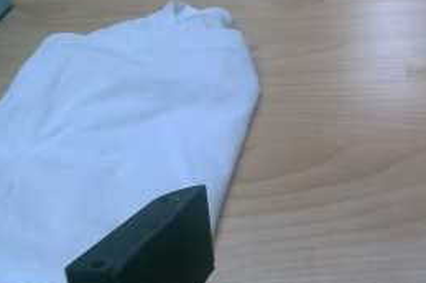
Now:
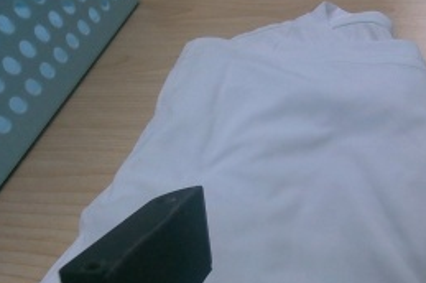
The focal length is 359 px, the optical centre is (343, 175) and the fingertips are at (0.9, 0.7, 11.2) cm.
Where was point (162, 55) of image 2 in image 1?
[27, 51]
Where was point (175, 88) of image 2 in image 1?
[24, 76]
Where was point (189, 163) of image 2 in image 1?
[27, 137]
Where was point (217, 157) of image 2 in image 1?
[52, 131]
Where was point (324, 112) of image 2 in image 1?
[152, 91]
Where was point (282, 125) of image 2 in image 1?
[114, 103]
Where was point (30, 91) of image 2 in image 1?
out of view
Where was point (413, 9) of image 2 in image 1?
[259, 5]
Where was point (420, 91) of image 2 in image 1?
[236, 70]
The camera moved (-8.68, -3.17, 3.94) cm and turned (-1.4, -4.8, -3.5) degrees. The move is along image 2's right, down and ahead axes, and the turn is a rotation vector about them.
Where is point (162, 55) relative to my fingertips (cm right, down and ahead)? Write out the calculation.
In image 1: (27, 51)
Lens distortion: small
With the camera's turn undone = (27, 51) rotated by (1.4, 4.8, 3.5) degrees = (82, 32)
Disparity in x = 82 - 162 = -80 px
Pixels from centre = 82 - 343 = -261 px
Depth = (focal length × move right - pixels from centre × move ahead) / disparity = (359 × (-8.68) - (-261) × 3.94) / (-80) = (-3116.12 - (-1028.34)) / (-80) = -2087.78 / (-80) = 26.1 cm
Right of the camera ≈ -13.3 cm
Down from the camera ≈ -8.9 cm
Offset = (right, down, depth) - fingertips = (-13.3, -8.9, 26.1) - (0.9, 0.7, 11.2) = (-14.2, -9.6, 14.9) cm
Would closing now pinch that exact spot? no
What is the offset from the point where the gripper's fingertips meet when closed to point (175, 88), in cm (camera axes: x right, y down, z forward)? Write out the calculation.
In image 1: (24, 76)
Lens distortion: small
With the camera's turn undone = (24, 76) rotated by (1.4, 4.8, 3.5) degrees = (78, 56)
Disparity in x = 78 - 175 = -97 px
Pixels from centre = 78 - 343 = -265 px
Depth = (focal length × move right - pixels from centre × move ahead) / disparity = (359 × (-8.68) - (-265) × 3.94) / (-97) = (-3116.12 - (-1044.1)) / (-97) = -2072.02 / (-97) = 21.4 cm
Right of the camera = (x - centre x) × depth / focal length = (175 - 343) × 21.4 / 359 = -10.0 cm
Down from the camera = (y - centre y) × depth / focal length = (88 - 175) × 21.4 / 359 = -5.2 cm
Offset = (right, down, depth) - fingertips = (-10.0, -5.2, 21.4) - (0.9, 0.7, 11.2) = (-10.9, -5.9, 10.2) cm
Would closing now pinch that exact spot? no
